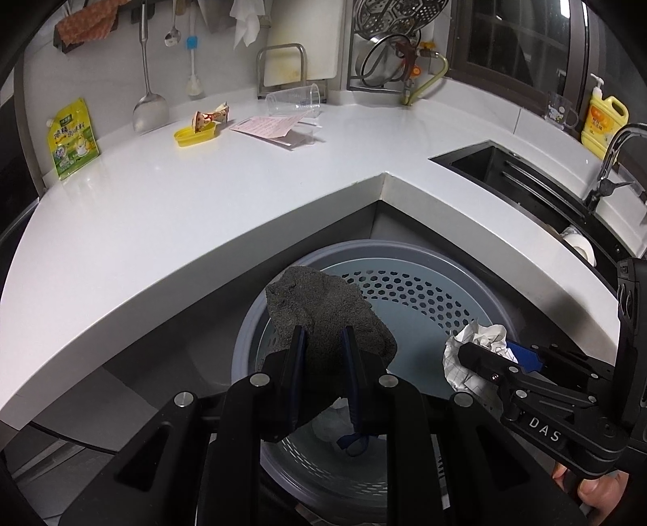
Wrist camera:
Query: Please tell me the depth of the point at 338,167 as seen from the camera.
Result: 24.2 centimeters
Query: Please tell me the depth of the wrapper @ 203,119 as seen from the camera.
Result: 30.2 centimeters
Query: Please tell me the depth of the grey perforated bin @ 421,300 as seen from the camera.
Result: 29.3 centimeters
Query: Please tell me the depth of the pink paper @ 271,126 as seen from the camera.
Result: 30.8 centimeters
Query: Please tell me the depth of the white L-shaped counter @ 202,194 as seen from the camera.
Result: 19.8 centimeters
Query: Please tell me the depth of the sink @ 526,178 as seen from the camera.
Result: 43.1 centimeters
